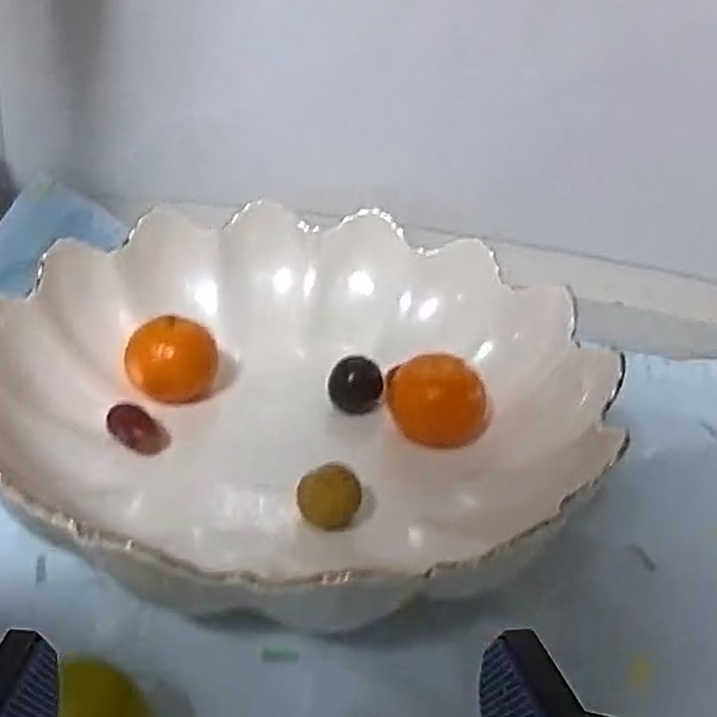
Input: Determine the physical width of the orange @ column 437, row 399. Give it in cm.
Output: 4.7 centimetres.
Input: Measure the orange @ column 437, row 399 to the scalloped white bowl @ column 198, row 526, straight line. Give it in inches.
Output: 4.8 inches.
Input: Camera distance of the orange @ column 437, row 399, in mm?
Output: 347 millimetres.
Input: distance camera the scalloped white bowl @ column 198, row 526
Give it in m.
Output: 0.317 metres.
